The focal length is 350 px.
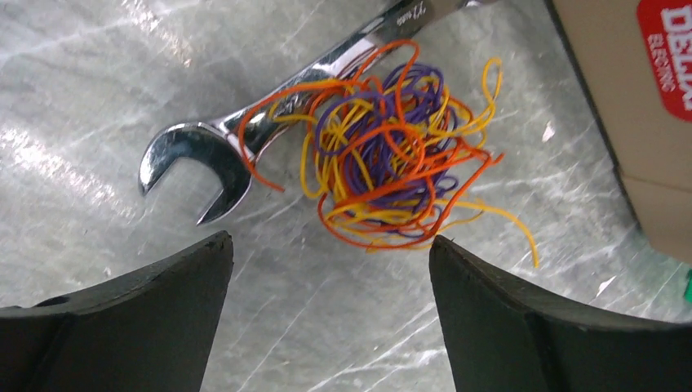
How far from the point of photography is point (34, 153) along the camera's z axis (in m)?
0.145

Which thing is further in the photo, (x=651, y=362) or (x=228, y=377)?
(x=228, y=377)

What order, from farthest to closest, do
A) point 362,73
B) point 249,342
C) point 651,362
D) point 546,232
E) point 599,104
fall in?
point 546,232 > point 599,104 > point 249,342 > point 362,73 > point 651,362

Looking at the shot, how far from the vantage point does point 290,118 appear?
171 mm

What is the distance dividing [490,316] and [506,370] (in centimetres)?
1.3

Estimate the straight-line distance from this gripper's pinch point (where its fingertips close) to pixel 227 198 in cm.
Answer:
6.2

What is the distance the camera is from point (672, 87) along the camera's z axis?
0.591 ft

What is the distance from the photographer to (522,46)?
21.3 cm

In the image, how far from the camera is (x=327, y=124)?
15.3cm

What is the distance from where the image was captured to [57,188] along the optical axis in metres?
0.151

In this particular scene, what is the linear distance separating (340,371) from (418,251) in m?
0.098

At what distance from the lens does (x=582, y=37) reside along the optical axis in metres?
0.202

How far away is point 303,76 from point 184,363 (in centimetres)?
12.9

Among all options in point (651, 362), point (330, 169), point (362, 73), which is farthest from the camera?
point (362, 73)

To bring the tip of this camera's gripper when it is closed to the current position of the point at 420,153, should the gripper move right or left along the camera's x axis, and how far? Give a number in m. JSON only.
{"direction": "right", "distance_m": 0.036}

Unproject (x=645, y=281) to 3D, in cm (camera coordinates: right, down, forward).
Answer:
(29.5, 8.2, 34.3)

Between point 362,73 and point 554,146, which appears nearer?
point 362,73

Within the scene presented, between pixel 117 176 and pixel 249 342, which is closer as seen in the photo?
pixel 117 176

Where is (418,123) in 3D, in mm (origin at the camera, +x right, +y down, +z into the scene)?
(30, -31, 147)

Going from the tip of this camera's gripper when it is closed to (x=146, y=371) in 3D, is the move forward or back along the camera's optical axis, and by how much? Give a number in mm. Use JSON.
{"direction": "back", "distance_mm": 65}

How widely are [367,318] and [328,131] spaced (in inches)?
5.42

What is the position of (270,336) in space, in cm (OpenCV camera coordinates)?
(-4.5, 8.3, 21.1)

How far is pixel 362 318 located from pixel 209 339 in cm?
12.7

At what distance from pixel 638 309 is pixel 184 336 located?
43.3 cm

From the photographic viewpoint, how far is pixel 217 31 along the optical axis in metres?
0.155

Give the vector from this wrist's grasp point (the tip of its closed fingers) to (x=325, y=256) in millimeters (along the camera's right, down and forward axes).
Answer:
(-6, 16, 58)

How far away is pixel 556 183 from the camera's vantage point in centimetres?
25.8
